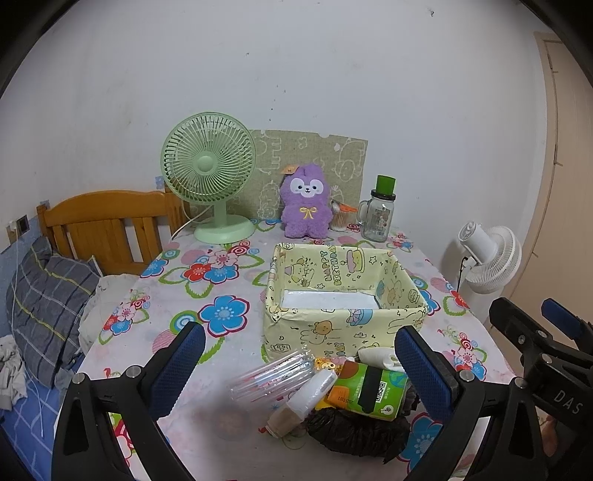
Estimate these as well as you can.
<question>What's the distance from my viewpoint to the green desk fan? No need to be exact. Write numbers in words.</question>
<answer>Forty centimetres.</answer>
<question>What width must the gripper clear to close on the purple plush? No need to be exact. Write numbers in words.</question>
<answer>Twelve centimetres.</answer>
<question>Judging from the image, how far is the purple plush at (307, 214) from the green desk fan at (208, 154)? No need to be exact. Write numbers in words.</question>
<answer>Twenty-nine centimetres.</answer>
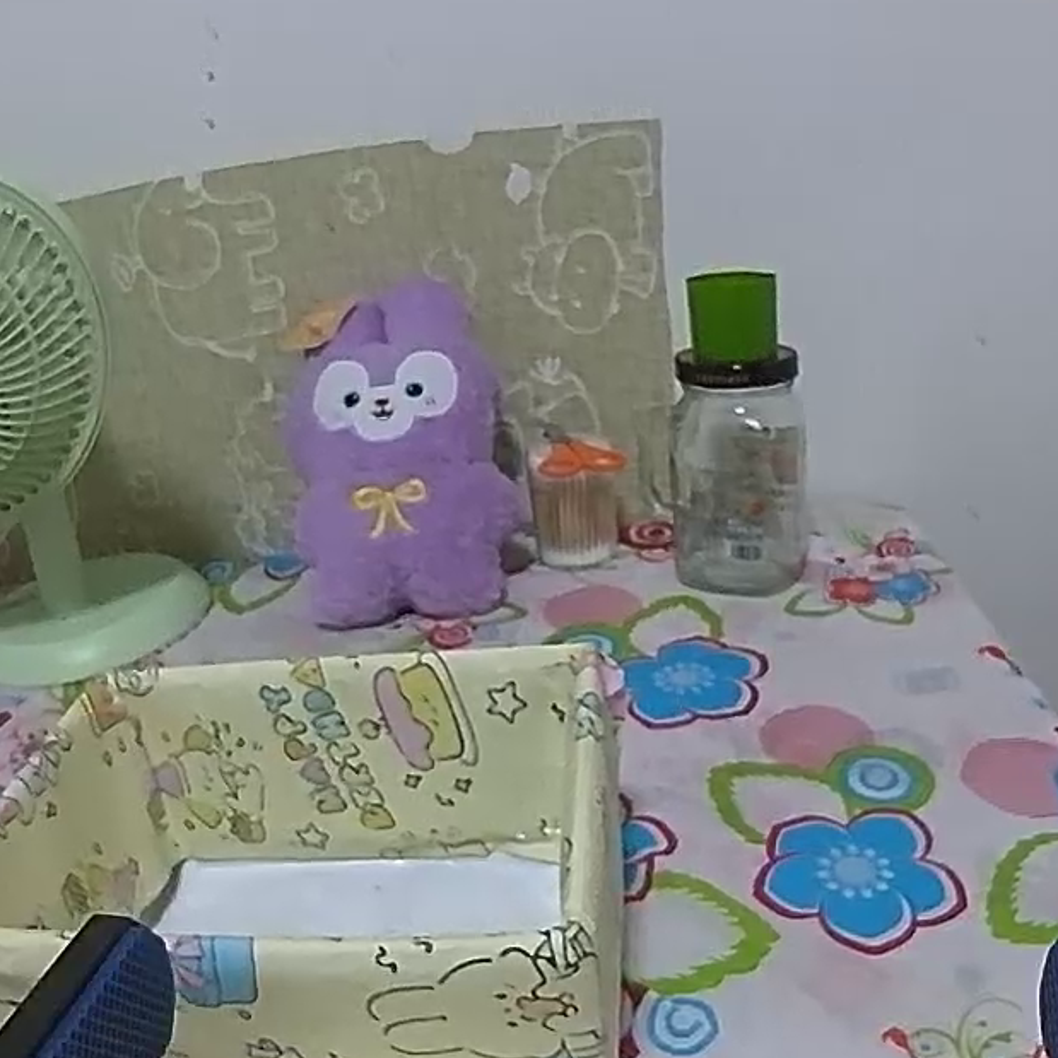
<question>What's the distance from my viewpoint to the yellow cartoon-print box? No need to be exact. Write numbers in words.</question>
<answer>Forty centimetres.</answer>
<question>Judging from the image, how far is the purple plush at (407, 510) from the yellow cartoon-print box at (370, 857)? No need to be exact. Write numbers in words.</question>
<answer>Twenty-six centimetres.</answer>
